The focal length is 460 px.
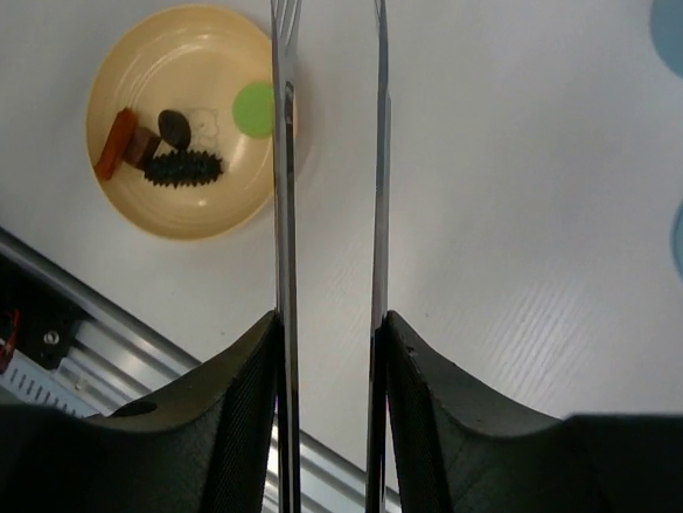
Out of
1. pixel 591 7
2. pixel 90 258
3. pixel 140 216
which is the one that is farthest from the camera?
pixel 90 258

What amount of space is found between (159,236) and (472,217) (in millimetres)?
264

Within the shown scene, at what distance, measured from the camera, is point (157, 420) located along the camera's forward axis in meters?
0.065

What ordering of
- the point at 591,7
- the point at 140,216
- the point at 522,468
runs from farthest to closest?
the point at 140,216 → the point at 591,7 → the point at 522,468

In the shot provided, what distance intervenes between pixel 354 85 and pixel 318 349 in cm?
22.4

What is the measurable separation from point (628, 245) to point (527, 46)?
0.171m

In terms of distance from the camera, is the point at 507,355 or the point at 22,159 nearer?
the point at 507,355

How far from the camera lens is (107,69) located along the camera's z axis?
401 mm

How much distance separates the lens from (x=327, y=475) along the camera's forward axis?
15.68 inches

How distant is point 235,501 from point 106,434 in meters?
0.045

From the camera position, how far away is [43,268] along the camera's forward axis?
1.472 ft

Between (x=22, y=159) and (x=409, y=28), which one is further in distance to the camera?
(x=22, y=159)

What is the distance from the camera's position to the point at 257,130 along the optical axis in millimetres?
387

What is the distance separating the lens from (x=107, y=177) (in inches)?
15.77

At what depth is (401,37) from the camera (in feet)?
1.207

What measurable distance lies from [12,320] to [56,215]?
0.111 m

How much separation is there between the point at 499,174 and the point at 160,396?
1.085ft

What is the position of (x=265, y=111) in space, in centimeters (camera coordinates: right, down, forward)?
(-6.4, -12.2, 38.5)

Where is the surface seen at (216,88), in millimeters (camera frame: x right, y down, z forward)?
(-109, -148, 399)

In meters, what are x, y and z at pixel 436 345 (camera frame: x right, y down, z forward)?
(0.077, 0.072, 0.374)

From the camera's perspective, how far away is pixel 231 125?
398 mm

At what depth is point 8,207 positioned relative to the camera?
1.496 ft

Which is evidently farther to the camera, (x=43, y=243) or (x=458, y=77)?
(x=43, y=243)
